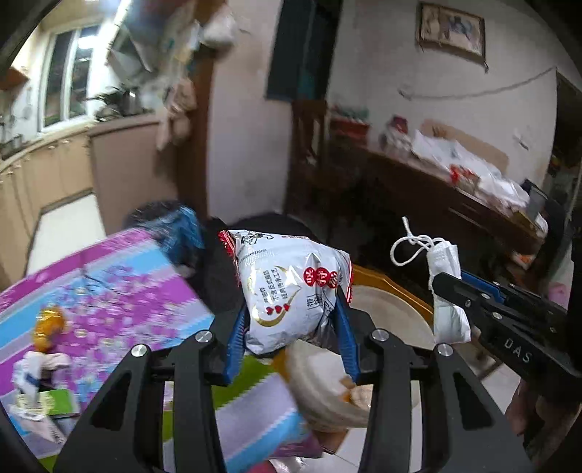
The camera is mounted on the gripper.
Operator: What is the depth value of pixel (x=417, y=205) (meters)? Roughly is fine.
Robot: It's about 0.74 m away.
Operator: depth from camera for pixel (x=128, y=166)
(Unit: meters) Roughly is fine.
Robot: Depth: 0.91 m.
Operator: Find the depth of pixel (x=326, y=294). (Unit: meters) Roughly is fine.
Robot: 0.10 m, roughly.
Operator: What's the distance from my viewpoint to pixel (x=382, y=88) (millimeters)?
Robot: 1438 mm, roughly.
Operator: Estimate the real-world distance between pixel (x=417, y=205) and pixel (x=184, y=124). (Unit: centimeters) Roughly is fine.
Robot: Looks like 107 cm.
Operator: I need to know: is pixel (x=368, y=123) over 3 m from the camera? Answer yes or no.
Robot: No
